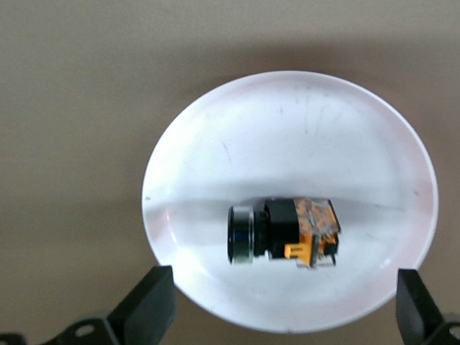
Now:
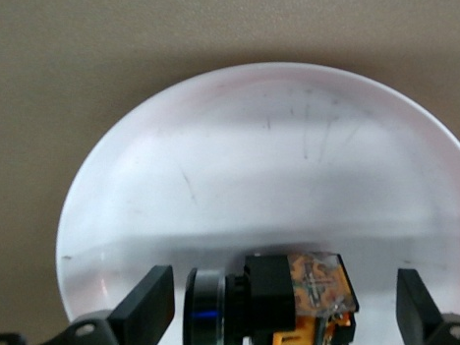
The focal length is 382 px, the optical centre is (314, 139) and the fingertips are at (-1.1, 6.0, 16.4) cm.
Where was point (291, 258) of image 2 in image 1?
[296, 201]
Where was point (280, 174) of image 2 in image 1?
[289, 144]
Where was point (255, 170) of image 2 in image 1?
[271, 141]
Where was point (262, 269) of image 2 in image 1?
[277, 207]
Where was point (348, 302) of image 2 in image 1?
[334, 227]
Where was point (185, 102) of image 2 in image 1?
[225, 96]
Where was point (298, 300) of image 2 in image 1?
[301, 225]
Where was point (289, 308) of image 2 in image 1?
[295, 229]
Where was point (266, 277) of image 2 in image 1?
[280, 212]
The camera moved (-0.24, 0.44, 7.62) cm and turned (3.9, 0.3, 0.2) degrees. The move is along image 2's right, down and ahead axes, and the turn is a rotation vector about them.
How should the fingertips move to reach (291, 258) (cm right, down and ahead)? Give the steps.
Same point in image 1: (296, 201)
Lens distortion: small
Corrected for the turn = (296, 201) rotated by (-3.9, -0.3, -0.2) degrees = (294, 228)
Parallax in y = 228 − 258 = -30 px
Pixels from centre = 228 − 139 = 89 px
Depth = (focal length × move down − pixels from centre × move ahead) / parallax = (382 × 0.44 − 89 × 7.62) / (-30) = (168.08 − 678.18) / (-30) = -510.1 / (-30) = 17.0 cm
Right of the camera = (x − centre x) × depth / focal length = (291 − 314) × 17.0 / 382 = -1.0 cm
Down from the camera = (y − centre y) × depth / focal length = (258 − 139) × 17.0 / 382 = 5.3 cm
Offset = (right, down, depth) − fingertips = (-1.0, 5.3, 17.0) − (-1.1, 6.0, 16.4) = (0.1, -0.7, 0.6) cm
Between the fingers? maybe
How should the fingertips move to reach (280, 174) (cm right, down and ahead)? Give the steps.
Same point in image 1: (289, 144)
Lens distortion: small
Corrected for the turn = (289, 144) rotated by (-3.9, -0.3, -0.2) degrees = (287, 170)
Parallax in x = 287 − 280 = 7 px, too small to triangulate
Depth ≈ 16.5 cm
Right of the camera = (x − centre x) × depth / focal length = (280 − 314) × 16.5 / 382 = -1.5 cm
Down from the camera = (y − centre y) × depth / focal length = (174 − 139) × 16.5 / 382 = 1.5 cm
Offset = (right, down, depth) − fingertips = (-1.5, 1.5, 16.5) − (-1.1, 6.0, 16.4) = (-0.4, -4.5, 0.1) cm
Between the fingers? no
